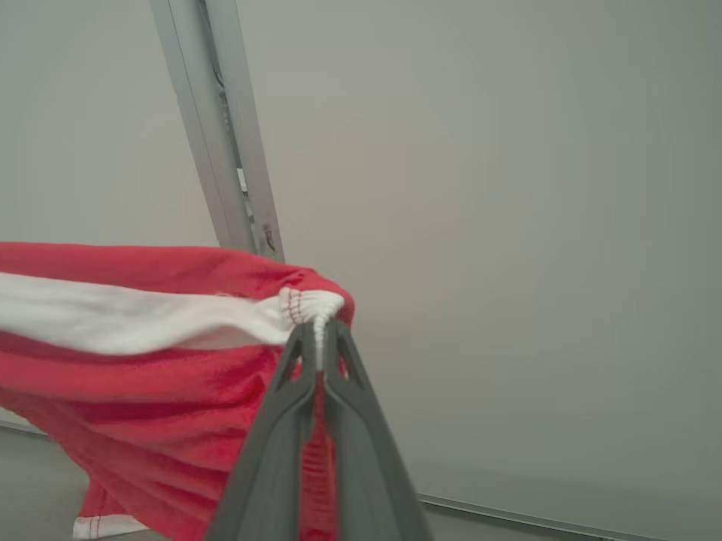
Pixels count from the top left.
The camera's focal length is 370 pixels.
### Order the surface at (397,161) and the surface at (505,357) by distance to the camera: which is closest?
The surface at (397,161).

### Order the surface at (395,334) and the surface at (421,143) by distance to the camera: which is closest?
The surface at (421,143).

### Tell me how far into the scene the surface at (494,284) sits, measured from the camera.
0.383 metres.

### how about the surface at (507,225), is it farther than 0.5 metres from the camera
Nope.

